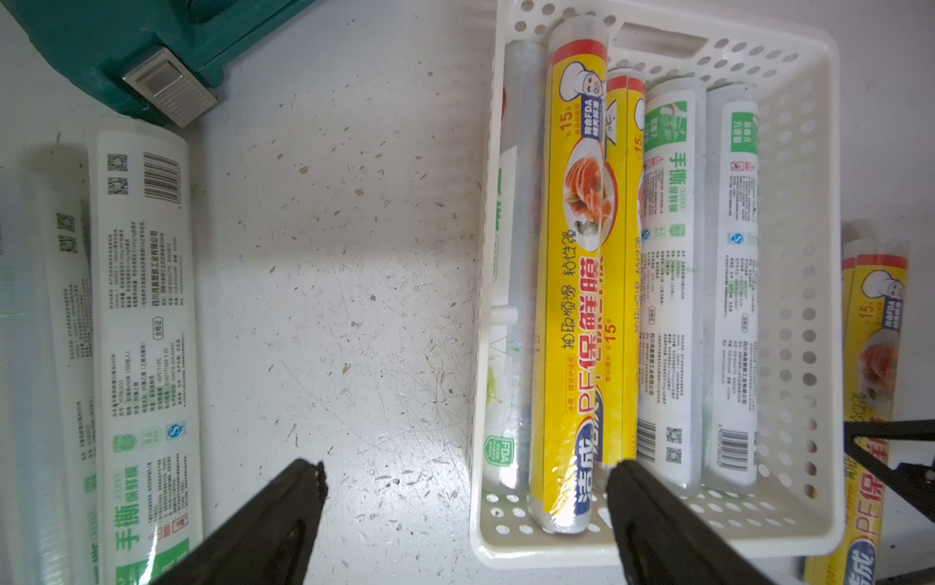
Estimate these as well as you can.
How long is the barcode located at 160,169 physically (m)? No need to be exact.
0.03 m.
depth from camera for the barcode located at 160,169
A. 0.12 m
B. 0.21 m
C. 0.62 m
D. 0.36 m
B
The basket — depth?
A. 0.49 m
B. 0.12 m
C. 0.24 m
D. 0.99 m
C
